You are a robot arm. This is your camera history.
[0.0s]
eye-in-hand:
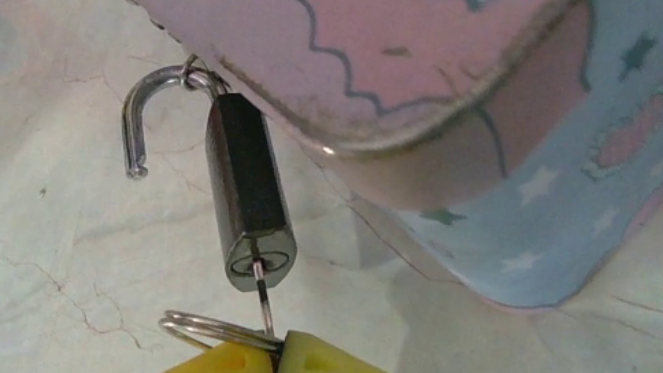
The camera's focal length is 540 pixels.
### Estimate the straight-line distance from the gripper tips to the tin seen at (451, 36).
Estimated at 65 mm.

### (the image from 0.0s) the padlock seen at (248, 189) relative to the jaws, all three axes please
You'd move 6 mm to the left, 22 mm up and 22 mm forward.

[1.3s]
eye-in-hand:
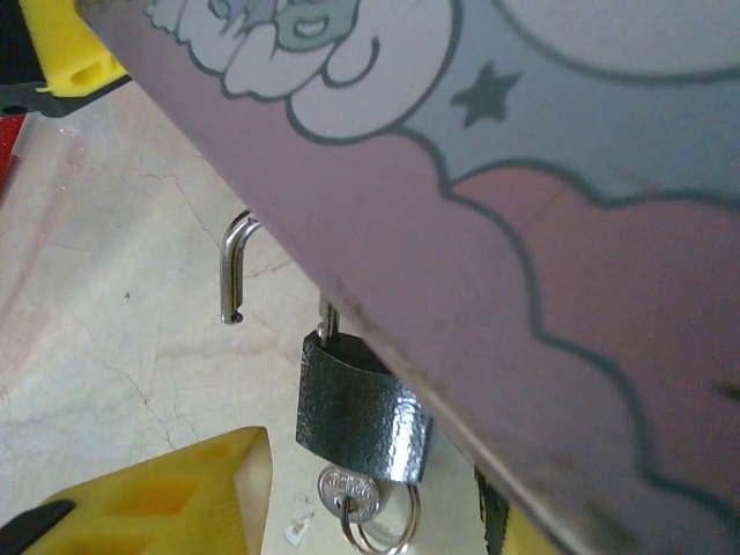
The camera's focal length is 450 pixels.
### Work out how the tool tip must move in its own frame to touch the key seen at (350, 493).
6 mm to the left, 23 mm down and 7 mm forward in the gripper frame.

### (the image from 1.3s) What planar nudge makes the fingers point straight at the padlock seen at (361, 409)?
It needs 3 mm to the left and 10 mm up.

